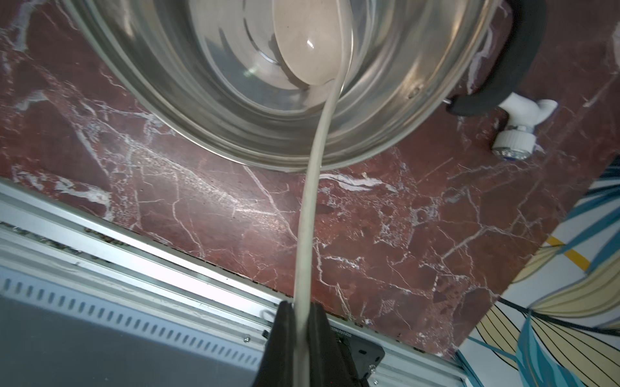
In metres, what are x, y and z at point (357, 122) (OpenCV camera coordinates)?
(0.045, -0.053, 0.184)

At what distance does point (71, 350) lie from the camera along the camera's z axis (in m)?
0.286

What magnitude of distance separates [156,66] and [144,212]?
17.6 centimetres

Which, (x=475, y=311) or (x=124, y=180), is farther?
(x=475, y=311)

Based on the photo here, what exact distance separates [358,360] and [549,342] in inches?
12.71

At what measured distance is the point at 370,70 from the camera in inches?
8.44

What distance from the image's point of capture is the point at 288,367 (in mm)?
63

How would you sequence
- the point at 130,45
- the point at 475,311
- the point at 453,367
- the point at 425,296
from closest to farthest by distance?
the point at 130,45 < the point at 425,296 < the point at 475,311 < the point at 453,367

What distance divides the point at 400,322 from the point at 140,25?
0.478m

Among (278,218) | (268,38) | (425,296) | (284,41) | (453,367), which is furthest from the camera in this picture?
(453,367)

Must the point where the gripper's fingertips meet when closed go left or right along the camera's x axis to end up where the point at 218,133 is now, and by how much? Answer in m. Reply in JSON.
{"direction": "left", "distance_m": 0.061}

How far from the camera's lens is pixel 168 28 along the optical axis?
0.588 feet

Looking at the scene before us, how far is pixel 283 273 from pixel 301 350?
0.248 m

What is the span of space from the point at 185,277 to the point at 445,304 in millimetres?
419

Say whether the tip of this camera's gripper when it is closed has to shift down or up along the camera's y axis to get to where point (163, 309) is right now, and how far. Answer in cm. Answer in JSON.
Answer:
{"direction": "down", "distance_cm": 10.0}

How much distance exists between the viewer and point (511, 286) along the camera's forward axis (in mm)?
441

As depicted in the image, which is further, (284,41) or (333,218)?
(333,218)

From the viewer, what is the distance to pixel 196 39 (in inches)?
8.47

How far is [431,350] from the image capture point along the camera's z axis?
405mm

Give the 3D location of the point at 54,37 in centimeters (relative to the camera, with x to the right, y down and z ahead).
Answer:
(-23.4, -13.3, 20.3)

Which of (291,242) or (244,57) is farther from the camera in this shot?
(291,242)

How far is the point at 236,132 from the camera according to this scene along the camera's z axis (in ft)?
0.548

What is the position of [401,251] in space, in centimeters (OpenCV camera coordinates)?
(14.9, 8.7, 33.2)

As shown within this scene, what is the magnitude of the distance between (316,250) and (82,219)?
0.925ft

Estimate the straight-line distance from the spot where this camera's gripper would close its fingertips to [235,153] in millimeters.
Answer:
100

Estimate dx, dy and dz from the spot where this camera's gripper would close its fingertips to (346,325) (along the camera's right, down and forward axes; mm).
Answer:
(67, 155, 258)

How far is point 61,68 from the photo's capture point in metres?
0.210
